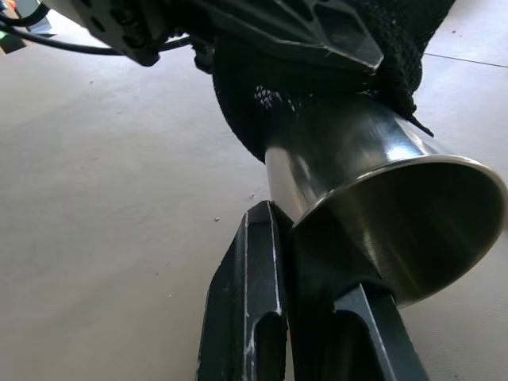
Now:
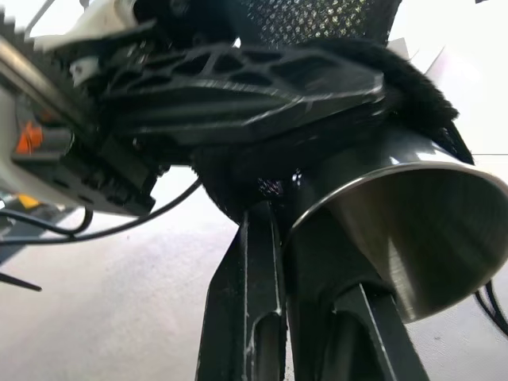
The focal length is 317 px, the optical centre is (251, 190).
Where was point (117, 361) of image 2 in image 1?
[67, 192]
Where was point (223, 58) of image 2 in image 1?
moved
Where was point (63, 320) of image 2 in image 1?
[4, 148]
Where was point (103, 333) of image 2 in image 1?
[53, 166]
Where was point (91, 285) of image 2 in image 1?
[42, 120]
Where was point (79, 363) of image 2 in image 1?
[22, 189]
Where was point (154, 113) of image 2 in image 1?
out of view
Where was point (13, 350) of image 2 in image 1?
out of view
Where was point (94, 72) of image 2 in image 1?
out of view
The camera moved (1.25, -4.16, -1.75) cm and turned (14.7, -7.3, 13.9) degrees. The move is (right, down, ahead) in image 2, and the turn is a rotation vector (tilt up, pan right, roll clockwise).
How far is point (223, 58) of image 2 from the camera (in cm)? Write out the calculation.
In image 1: it moved, so can't triangulate
Depth ≈ 7.5 cm
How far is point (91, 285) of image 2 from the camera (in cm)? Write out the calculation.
In image 1: (42, 120)
Lens distortion: small
With the camera's turn undone = (42, 120) rotated by (-14.7, 7.3, -13.9) degrees = (96, 247)
Parallax in y = 247 − 285 = -38 px
Pixels from centre = 247 − 190 = 57 px
Depth = (focal length × move down − pixels from centre × move ahead) ÷ parallax = (317 × (-4.16) − 57 × (-1.75)) ÷ (-38) = (-1318.72 − (-99.75)) ÷ (-38) = -1218.97 ÷ (-38) = 32.1 cm
